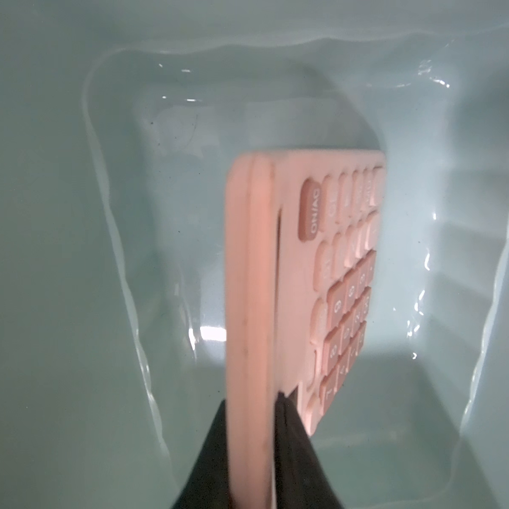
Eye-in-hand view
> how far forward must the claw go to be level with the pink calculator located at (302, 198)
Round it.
The approach-axis offset between the TCP and the pink calculator located at (302, 198) is 1 centimetre.
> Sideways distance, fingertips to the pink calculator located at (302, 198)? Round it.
The side offset from the fingertips to the pink calculator located at (302, 198) works out to 1 centimetre to the right.
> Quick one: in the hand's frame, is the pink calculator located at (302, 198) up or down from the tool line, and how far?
For the arm to point straight at the pink calculator located at (302, 198), its up/down shift in the tool frame is 66 mm up.
